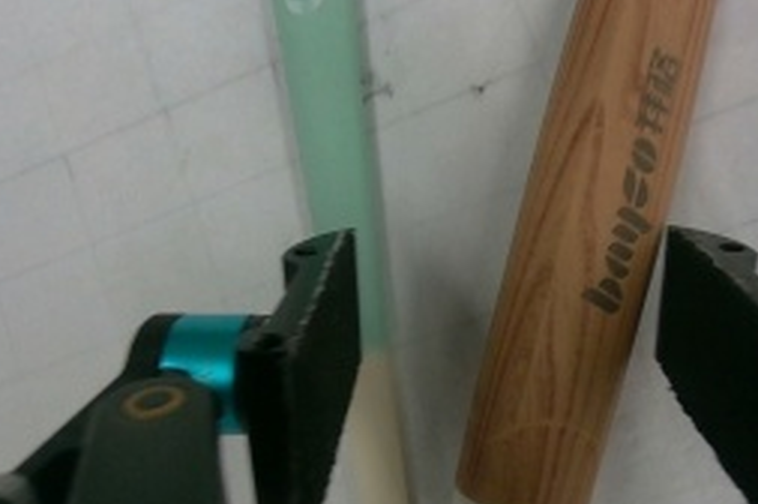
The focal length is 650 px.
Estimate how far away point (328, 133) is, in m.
0.12
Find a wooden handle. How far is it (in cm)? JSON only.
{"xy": [621, 100], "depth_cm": 9.5}
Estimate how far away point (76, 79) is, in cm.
13.2
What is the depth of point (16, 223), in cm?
13.4
